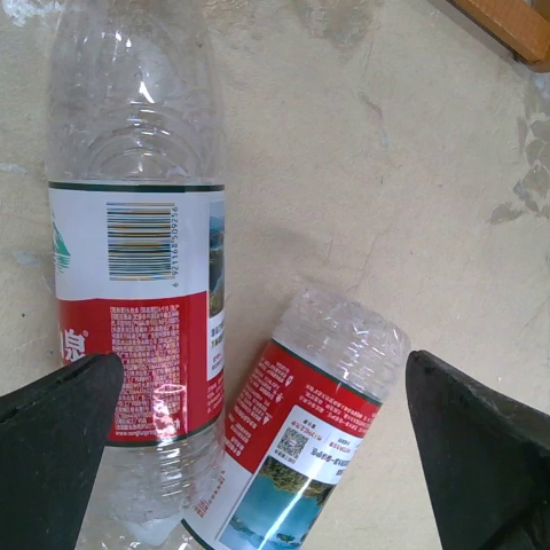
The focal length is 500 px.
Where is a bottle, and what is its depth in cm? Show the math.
Pixel: (134, 149)
Edges: (56, 272), (222, 272)
Size in the image = 222 − 56 = 166 px
Physical size ≈ 5.6 cm
Distance = focal length × physical size / size in the image = 500 × 5.6 / 166 = 16.9 cm
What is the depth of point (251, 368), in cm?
26.1
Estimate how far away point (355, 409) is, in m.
0.217
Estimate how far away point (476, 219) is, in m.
0.321
